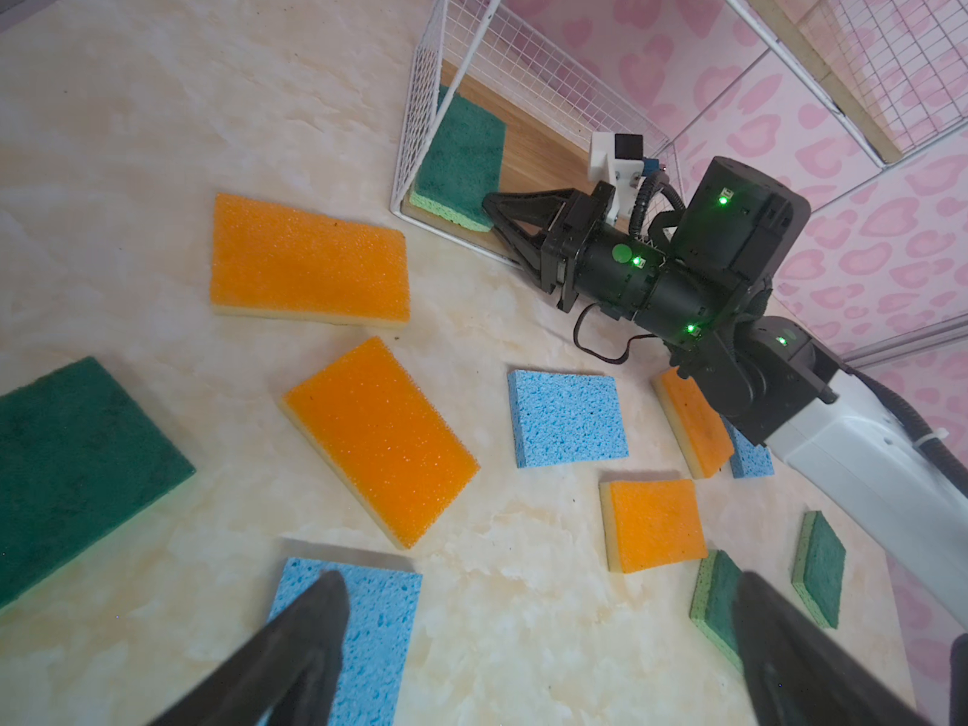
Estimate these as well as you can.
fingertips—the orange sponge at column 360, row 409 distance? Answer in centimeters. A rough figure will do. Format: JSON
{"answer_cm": 20}
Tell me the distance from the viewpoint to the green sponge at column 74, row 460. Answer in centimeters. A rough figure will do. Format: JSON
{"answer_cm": 18}
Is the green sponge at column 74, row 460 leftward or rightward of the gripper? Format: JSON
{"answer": "left"}
